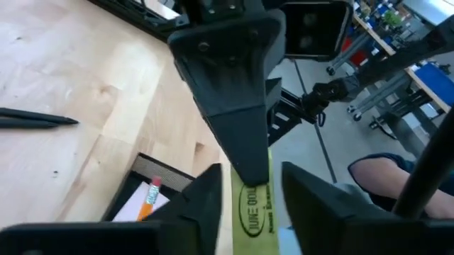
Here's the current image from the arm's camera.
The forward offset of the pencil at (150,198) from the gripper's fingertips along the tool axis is 4 cm.
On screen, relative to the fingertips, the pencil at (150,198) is lower.
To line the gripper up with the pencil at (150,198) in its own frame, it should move 7 cm to the left and 5 cm down.
